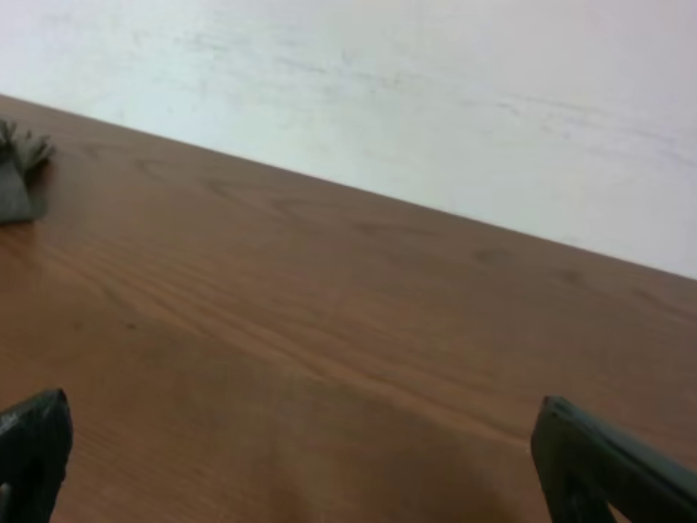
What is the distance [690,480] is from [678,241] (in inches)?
23.39

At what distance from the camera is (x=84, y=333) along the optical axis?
1.079ft

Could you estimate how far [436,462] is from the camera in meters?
0.298

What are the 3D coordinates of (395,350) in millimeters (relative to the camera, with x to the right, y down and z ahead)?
(36, 70, 378)

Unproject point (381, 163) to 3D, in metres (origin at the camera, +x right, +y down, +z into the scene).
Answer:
(0.041, -0.127, 0.617)

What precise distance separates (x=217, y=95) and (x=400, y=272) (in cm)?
36.9

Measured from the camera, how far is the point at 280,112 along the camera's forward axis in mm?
621

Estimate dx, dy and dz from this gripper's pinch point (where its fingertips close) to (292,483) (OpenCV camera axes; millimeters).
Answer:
(-22, 92, 172)

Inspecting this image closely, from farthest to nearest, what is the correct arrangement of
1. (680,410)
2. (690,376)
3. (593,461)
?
(690,376) > (680,410) > (593,461)

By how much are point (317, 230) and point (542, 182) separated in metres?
0.272

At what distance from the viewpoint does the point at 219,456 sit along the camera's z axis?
0.887 ft

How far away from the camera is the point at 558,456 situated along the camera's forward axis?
0.298 feet

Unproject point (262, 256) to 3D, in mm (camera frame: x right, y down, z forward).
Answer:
(-86, -5, 459)

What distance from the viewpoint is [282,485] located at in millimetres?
264

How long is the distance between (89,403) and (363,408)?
0.178m

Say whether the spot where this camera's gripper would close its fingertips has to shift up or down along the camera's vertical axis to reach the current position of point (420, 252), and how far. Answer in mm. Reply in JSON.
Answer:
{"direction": "up", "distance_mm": 45}

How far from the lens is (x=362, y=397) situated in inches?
13.05

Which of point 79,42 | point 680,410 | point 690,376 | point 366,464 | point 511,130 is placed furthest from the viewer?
point 79,42

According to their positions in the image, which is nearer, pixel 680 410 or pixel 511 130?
pixel 680 410

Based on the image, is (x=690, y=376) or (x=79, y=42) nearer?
(x=690, y=376)

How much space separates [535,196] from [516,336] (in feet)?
0.741

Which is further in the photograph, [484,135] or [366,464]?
[484,135]

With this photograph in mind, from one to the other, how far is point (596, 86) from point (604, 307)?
0.230m

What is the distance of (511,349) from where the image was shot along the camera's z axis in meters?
0.408

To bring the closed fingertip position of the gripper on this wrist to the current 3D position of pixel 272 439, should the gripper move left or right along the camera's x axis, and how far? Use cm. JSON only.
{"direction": "left", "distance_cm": 3.8}

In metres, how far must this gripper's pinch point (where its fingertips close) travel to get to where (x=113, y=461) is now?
0.216

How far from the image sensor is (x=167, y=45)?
0.623 meters
